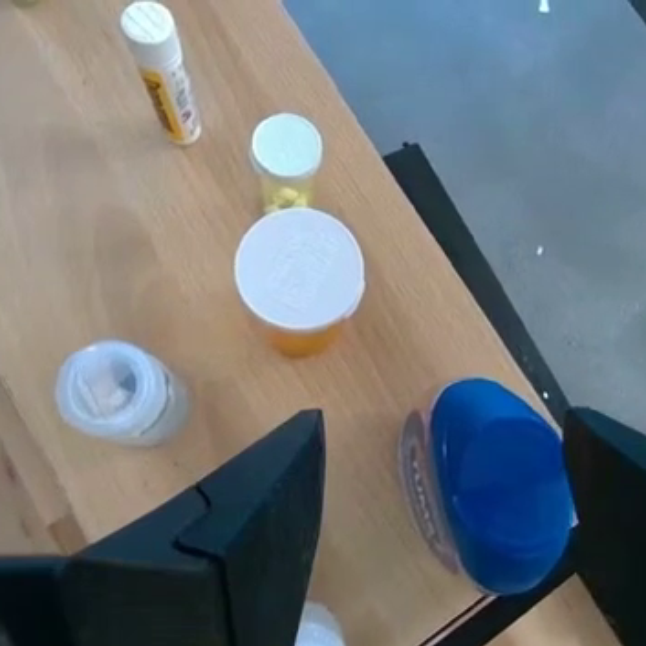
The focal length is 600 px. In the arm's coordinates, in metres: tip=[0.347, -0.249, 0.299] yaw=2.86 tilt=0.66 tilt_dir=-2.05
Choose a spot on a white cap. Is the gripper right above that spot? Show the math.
White cap: at (286, 136)
Going straight down, the gripper lands at: (366, 476)
Gap right in the image ≈ -0.038 m
Gap up in the image ≈ 0.121 m
Image right, in the arm's axes = (cos(yaw), sin(yaw)) = (cos(2.86), sin(2.86)) = (-0.961, 0.278)
Image up, in the arm's axes = (-sin(yaw), cos(yaw)) = (-0.278, -0.961)
Move = gap right × image right + gap up × image up = -0.038 × (-0.961, 0.278) + 0.121 × (-0.278, -0.961) = (0.003, -0.127) m
New position = tip + move = (0.347, -0.249) + (0.003, -0.127) = (0.350, -0.376) m
Length of the move = √(0.003² + (-0.127)²) = 0.127 m
Lined up (within 0.02 m)? 0.127 ≥ 0.02, so no
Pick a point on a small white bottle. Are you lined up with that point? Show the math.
Small white bottle: at (180, 125)
Going straight down, the gripper lands at: (366, 476)
Gap right in the image ≈ -0.089 m
Gap up in the image ≈ 0.152 m
Image right, in the arm's axes = (cos(yaw), sin(yaw)) = (cos(2.86), sin(2.86)) = (-0.961, 0.278)
Image up, in the arm's axes = (-sin(yaw), cos(yaw)) = (-0.278, -0.961)
Move = gap right × image right + gap up × image up = -0.089 × (-0.961, 0.278) + 0.152 × (-0.278, -0.961) = (0.043, -0.171) m
New position = tip + move = (0.347, -0.249) + (0.043, -0.171) = (0.390, -0.420) m
Length of the move = √(0.043² + (-0.171)²) = 0.176 m
Lined up (within 0.02 m)? 0.176 ≥ 0.02, so no
